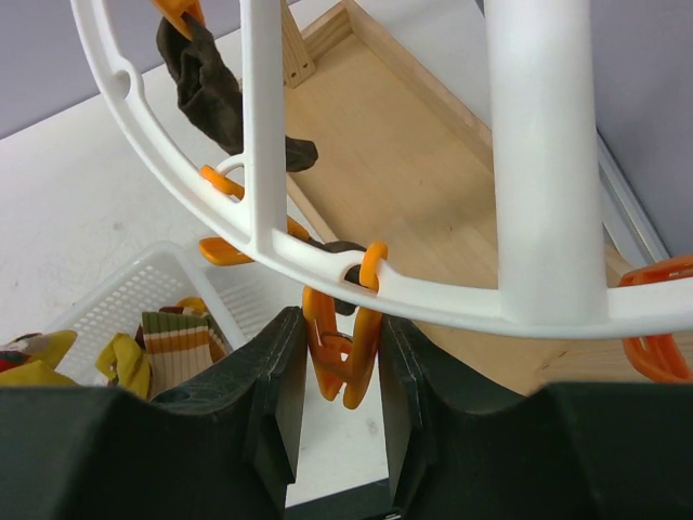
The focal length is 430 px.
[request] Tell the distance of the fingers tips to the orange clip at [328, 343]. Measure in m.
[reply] 0.013 metres
